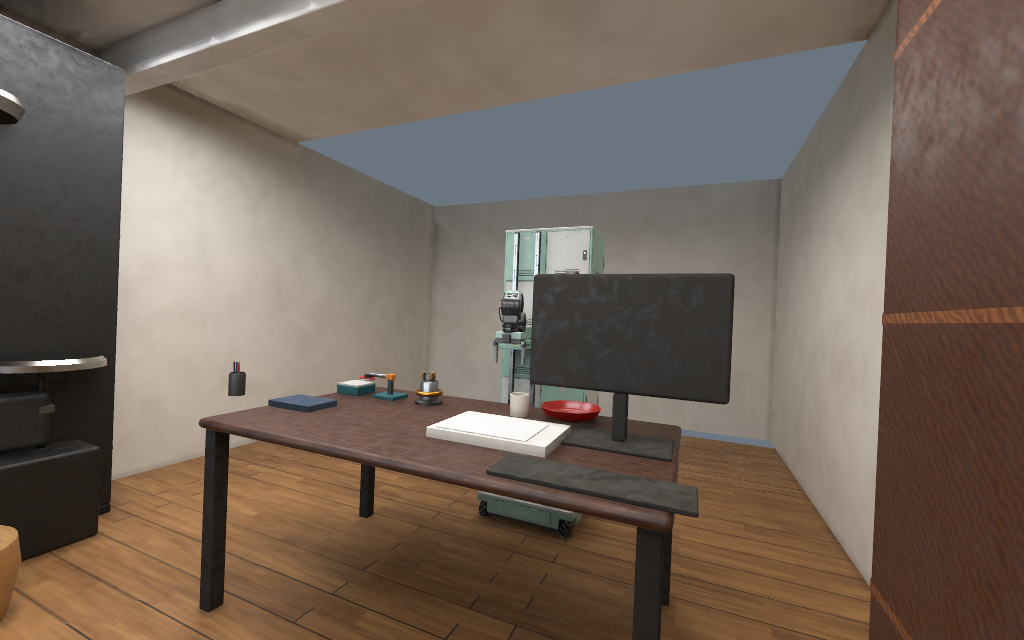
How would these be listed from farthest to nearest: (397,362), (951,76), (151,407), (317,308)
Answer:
(397,362) > (317,308) > (151,407) > (951,76)

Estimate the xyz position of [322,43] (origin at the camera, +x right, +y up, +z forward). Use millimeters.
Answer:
(-1103, 1609, 2422)

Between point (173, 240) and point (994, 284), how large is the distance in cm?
392.9

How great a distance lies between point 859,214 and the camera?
222.0 centimetres

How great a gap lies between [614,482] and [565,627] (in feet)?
2.979

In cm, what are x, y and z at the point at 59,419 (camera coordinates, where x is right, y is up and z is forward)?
(-229.3, -50.4, 210.8)

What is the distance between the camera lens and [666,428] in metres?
1.713

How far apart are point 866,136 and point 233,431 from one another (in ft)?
10.604

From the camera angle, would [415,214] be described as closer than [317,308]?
No

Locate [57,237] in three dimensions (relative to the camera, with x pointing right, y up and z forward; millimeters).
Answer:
(-2267, 412, 2076)

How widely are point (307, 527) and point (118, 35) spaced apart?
3.024 meters

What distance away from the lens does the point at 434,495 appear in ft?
8.836

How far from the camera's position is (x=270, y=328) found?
146.01 inches

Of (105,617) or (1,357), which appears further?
(1,357)

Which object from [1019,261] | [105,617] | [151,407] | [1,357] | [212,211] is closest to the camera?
[1019,261]

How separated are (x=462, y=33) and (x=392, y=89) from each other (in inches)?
32.34

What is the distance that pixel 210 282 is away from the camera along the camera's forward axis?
10.603 ft

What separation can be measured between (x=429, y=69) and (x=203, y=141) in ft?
6.220

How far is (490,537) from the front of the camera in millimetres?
2208

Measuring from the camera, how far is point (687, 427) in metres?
4.629

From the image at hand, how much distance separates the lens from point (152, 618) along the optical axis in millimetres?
1546

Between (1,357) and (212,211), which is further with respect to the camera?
(212,211)

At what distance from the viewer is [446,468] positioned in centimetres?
116.8
